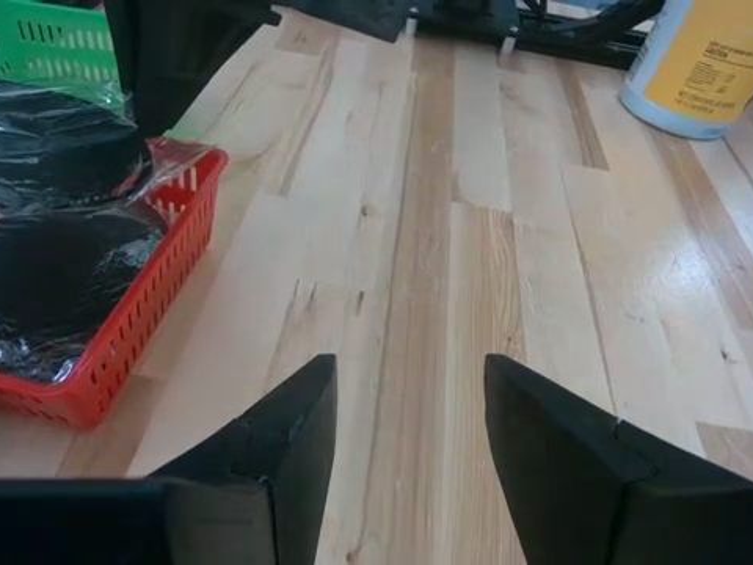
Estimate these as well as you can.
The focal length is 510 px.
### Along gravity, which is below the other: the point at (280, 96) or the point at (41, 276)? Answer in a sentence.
It's the point at (280, 96).

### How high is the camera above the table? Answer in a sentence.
The camera is at 217 mm.

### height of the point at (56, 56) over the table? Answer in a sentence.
Its height is 23 mm.

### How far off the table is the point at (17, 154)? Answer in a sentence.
It's 90 mm up.

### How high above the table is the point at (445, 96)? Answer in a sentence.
Its height is 0 mm.

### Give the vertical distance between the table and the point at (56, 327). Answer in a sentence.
It's 29 mm up.

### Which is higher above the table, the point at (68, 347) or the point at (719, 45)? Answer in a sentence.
The point at (719, 45) is higher.

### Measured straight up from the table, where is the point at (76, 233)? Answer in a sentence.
Its height is 39 mm.

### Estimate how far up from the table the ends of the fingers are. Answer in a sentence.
The drop is 125 mm.

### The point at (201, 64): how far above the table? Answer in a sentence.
Its height is 112 mm.

